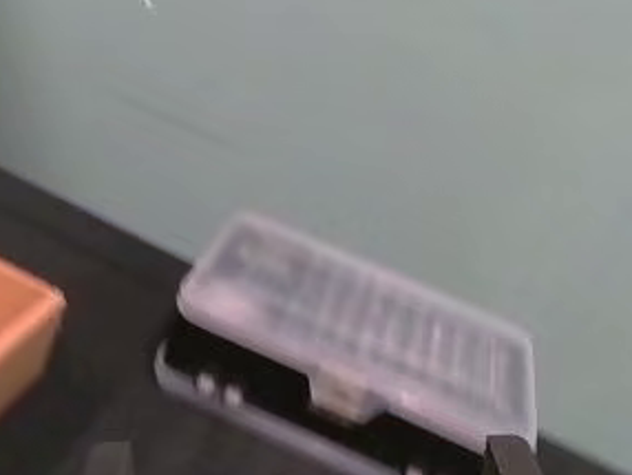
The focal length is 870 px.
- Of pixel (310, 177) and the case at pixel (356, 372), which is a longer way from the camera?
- pixel (310, 177)
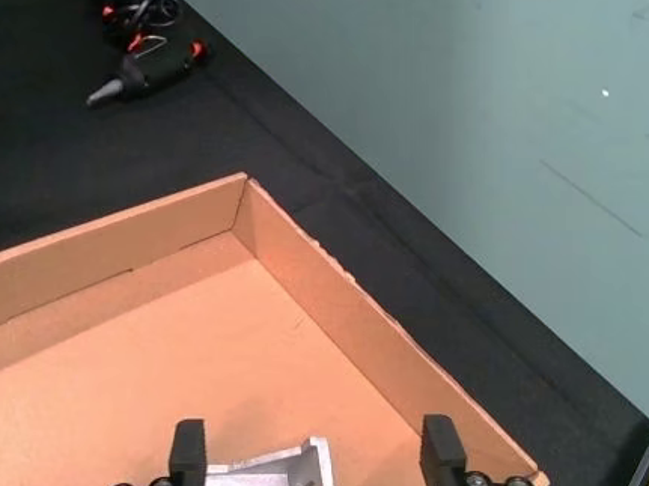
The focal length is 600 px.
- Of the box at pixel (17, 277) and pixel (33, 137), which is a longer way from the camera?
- pixel (33, 137)
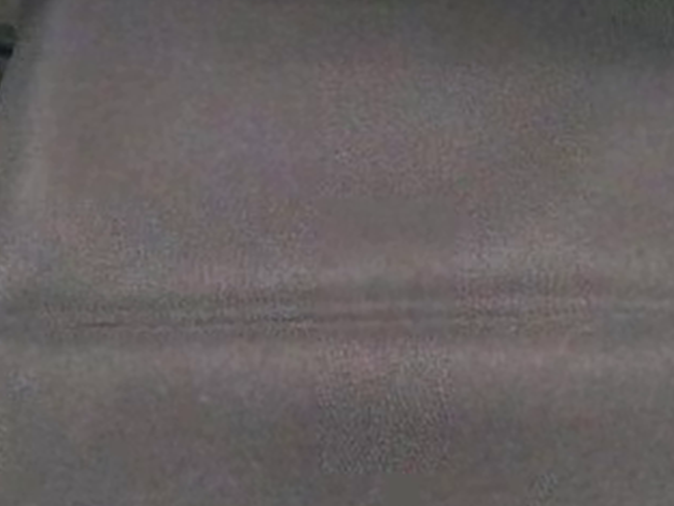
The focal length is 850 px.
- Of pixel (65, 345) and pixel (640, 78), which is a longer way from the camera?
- pixel (640, 78)
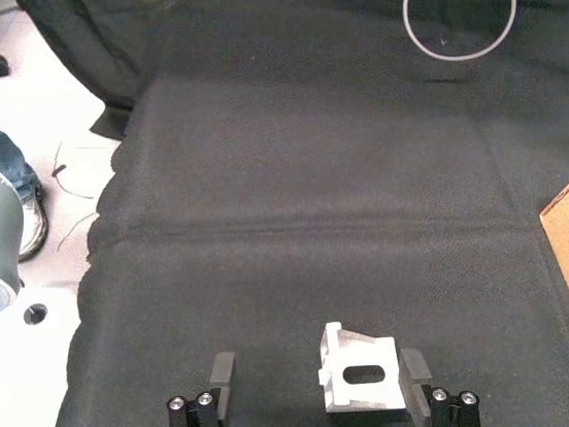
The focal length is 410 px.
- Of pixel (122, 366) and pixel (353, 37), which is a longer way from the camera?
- pixel (353, 37)
